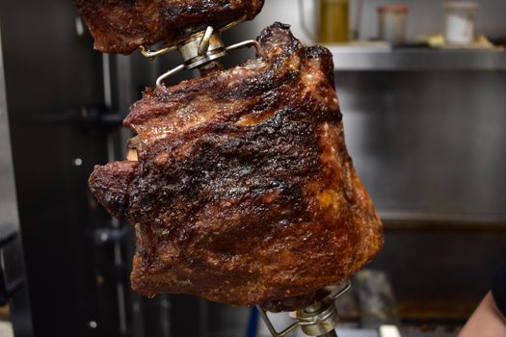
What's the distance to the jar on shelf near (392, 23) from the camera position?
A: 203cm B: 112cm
A: 203cm
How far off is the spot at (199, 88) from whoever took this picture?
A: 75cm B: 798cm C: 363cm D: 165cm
A: 75cm
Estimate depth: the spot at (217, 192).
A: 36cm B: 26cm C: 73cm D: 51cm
C: 73cm
